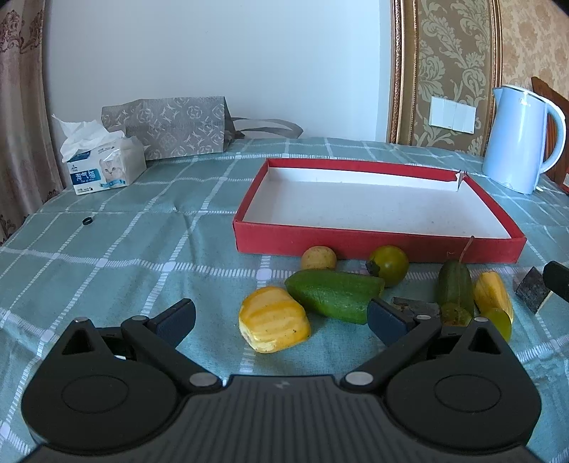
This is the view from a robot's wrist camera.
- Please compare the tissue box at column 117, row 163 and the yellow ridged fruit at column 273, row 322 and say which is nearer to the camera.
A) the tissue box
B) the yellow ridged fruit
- B
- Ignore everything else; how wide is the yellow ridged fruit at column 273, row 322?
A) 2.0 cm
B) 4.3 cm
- B
